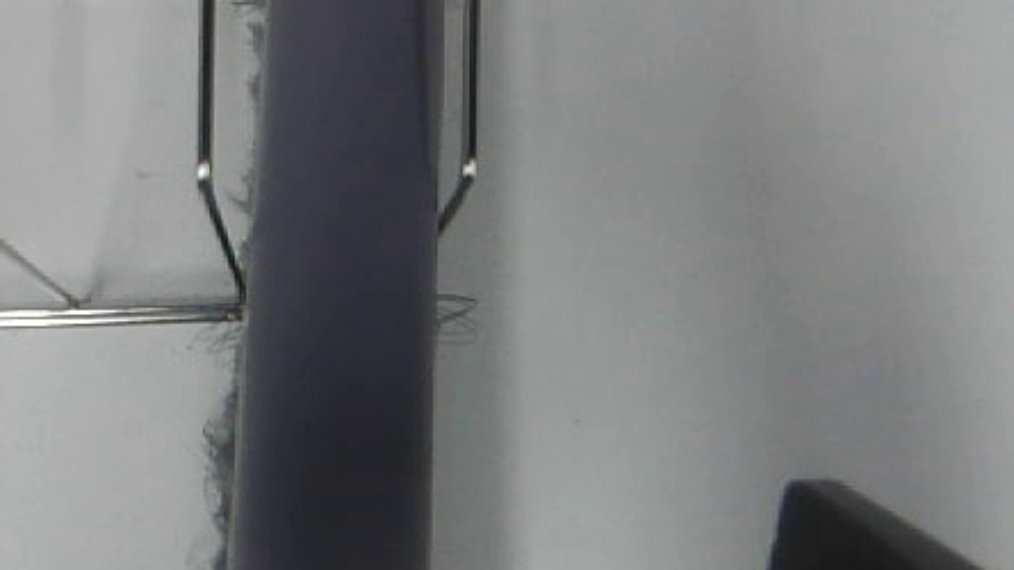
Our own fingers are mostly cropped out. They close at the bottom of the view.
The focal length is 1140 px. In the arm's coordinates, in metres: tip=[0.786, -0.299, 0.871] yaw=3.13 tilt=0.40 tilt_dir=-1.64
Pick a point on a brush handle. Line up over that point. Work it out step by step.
Brush handle: pixel (336, 336)
Spot straight below the gripper: (333, 497)
Gap right in the image ≈ 0.001 m
Gap up in the image ≈ 0.023 m
Image right, in the arm's axes = (cos(yaw), sin(yaw)) = (cos(3.13), sin(3.13)) = (-1.000, 0.012)
Image up, in the arm's axes = (-sin(yaw), cos(yaw)) = (-0.012, -1.000)
Move = gap right × image right + gap up × image up = 0.001 × (-1.000, 0.012) + 0.023 × (-0.012, -1.000) = (-0.001, -0.023) m
Target = tip + move = (0.786, -0.299) + (-0.001, -0.023) = (0.785, -0.322) m
Distance to move = √((-0.001)² + (-0.023)²) = 0.023 m
Already lined up (within 0.02 m)? 0.023 ≥ 0.02, so no
